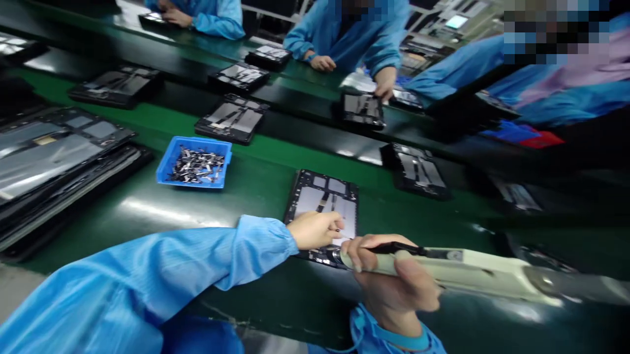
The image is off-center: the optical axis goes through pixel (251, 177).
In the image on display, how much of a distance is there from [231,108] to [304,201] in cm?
42.3

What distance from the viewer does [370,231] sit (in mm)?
359

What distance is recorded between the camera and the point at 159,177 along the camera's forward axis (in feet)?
0.935

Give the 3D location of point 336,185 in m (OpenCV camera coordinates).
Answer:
(0.206, 0.026, 0.375)

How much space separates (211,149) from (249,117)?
0.211 meters

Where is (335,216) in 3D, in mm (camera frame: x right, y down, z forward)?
(145, 90, 266)

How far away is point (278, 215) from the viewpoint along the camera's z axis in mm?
331

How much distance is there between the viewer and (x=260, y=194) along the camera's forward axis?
355 millimetres

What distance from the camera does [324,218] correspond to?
0.254 meters

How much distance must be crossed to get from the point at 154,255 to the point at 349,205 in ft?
1.231

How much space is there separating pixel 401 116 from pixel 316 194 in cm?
84.4

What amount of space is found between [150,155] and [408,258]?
0.430m

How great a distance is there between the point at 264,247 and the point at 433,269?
15.9 cm

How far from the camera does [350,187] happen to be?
14.88 inches

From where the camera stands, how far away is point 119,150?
0.287m

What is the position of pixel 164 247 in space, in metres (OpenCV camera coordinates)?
(-0.107, 0.116, 0.193)

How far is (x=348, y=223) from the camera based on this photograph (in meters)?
0.325

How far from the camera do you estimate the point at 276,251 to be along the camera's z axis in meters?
0.213
